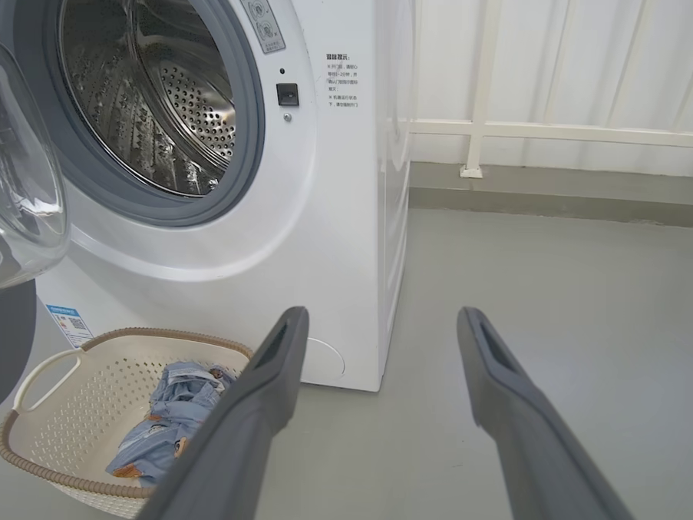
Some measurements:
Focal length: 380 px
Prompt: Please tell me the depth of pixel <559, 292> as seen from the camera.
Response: approx. 29.8 in

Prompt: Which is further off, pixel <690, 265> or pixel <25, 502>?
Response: pixel <690, 265>

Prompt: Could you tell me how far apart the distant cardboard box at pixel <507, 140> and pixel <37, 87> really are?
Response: no distant cardboard box visible

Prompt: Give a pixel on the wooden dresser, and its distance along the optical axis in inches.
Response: not found

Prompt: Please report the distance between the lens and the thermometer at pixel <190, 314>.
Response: not in the image

